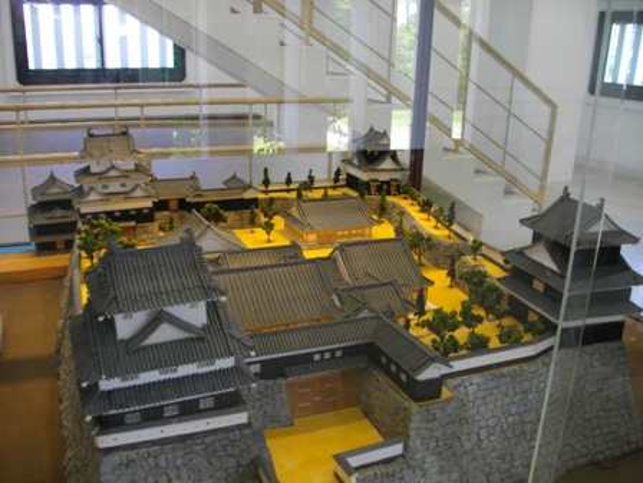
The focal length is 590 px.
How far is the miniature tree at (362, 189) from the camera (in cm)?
248.2
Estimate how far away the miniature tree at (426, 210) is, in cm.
212.3
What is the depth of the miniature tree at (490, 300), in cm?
137.7
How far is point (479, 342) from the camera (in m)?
1.195
